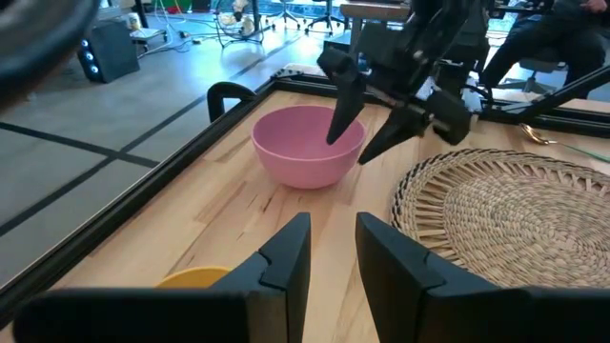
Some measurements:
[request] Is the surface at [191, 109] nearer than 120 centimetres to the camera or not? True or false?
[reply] False.
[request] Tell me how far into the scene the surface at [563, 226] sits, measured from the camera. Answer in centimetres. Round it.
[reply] I'd estimate 37 centimetres.
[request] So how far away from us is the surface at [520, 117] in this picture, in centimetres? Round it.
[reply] 58 centimetres, roughly.
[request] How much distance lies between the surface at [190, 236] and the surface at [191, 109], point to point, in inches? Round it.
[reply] The distance is about 102 inches.
